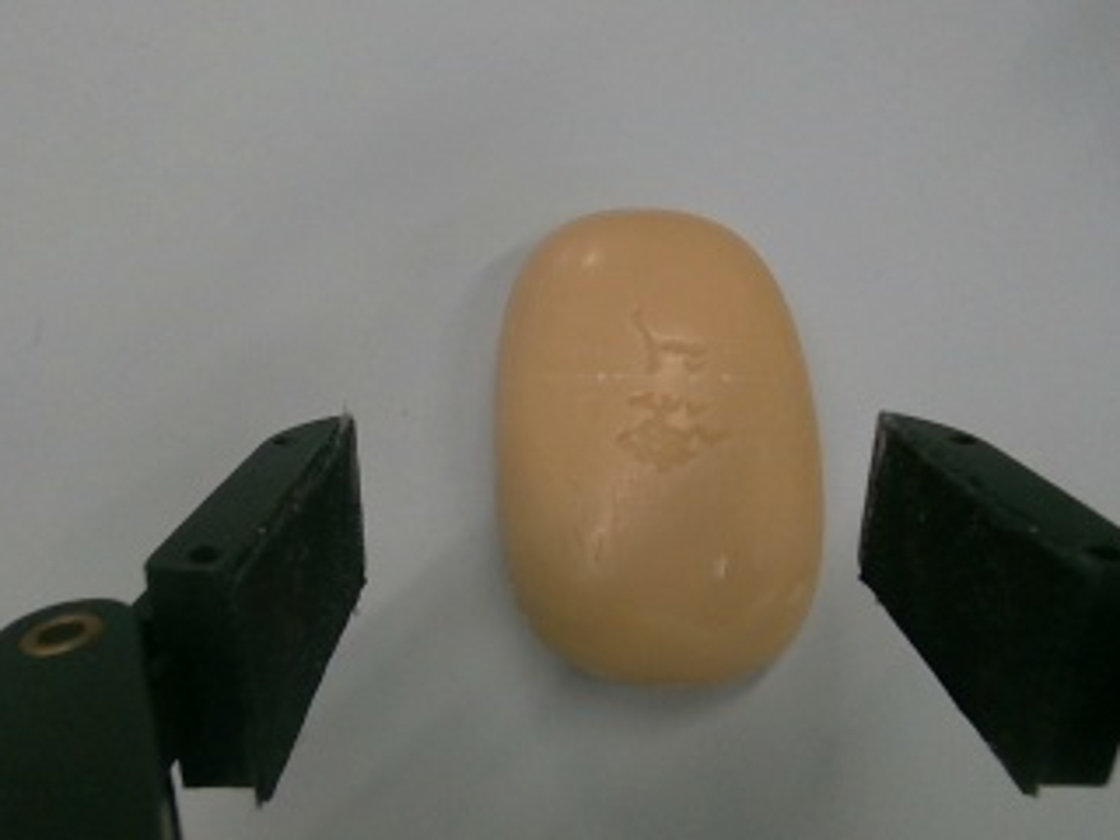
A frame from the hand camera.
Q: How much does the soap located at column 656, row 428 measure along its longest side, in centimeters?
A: 8.8
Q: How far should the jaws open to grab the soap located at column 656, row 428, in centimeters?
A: 5.5
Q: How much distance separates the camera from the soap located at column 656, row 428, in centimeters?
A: 12.7
